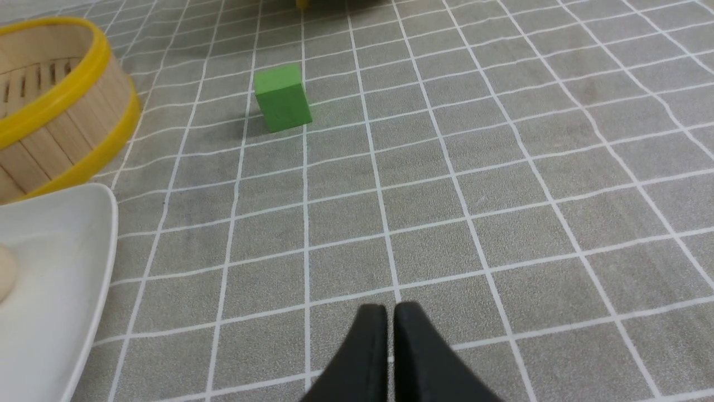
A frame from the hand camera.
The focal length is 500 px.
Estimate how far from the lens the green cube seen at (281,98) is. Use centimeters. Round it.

36 cm

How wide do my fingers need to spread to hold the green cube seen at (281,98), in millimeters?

33 mm

